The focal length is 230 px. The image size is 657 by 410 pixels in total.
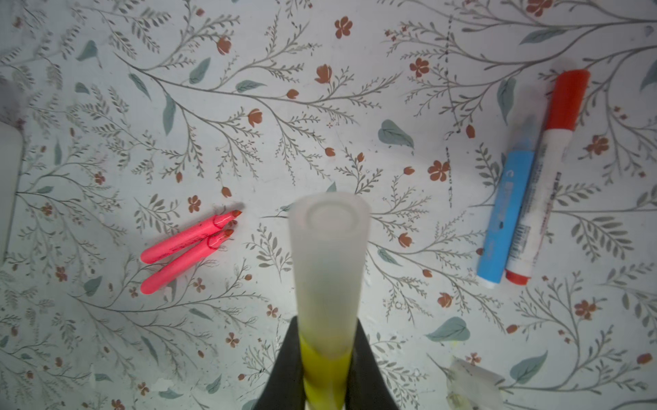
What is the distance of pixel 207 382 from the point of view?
242 millimetres

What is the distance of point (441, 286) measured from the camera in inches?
7.51

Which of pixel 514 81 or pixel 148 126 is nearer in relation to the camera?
pixel 514 81

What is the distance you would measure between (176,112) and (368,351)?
26.9cm

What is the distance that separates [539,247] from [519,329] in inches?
2.60

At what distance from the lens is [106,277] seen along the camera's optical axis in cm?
26.5

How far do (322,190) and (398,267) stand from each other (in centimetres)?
9.2

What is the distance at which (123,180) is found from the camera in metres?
0.255

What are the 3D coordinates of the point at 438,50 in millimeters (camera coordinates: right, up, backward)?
(91, 113, -185)

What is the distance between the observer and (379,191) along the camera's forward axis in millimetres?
199

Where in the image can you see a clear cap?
(528, 117)

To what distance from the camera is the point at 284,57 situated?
0.212 m

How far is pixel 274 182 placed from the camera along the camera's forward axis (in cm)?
21.8

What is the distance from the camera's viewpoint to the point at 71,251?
0.901 feet

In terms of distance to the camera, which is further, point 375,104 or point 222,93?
point 222,93

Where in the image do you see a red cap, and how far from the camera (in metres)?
(567,99), 0.157 metres

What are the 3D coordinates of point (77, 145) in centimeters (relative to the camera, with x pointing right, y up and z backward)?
(-29.0, 5.9, -26.7)

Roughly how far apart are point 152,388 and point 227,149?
266 millimetres

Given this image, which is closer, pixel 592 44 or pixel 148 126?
pixel 592 44
